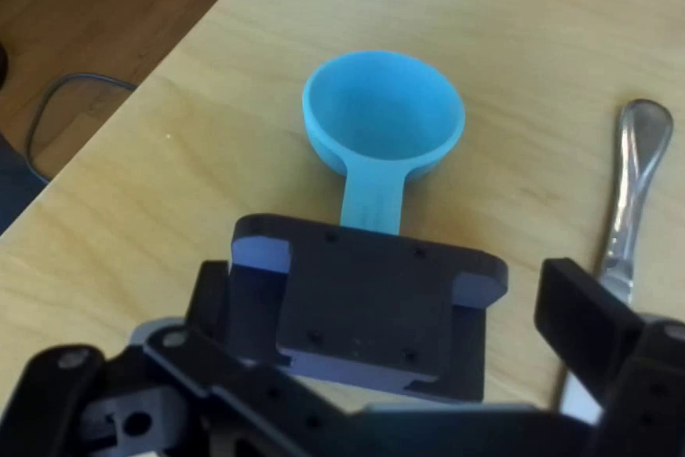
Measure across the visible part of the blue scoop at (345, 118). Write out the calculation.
True size ≈ 6.0 cm
Edge pixels: (303, 91), (422, 169)
Size in pixels = √((422 − 303)² + (169 − 91)²) = 142 px
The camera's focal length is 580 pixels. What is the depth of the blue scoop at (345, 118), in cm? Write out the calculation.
Depth = focal length × true size / size in pixels = 580 × 6.0 / 142 = 24.5 cm
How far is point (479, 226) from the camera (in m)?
0.257
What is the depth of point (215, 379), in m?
0.096
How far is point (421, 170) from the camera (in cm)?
24.1
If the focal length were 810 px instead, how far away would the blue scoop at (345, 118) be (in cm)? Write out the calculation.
Depth = focal length × true size / size in pixels = 810 × 6.0 / 142 = 34.2 cm
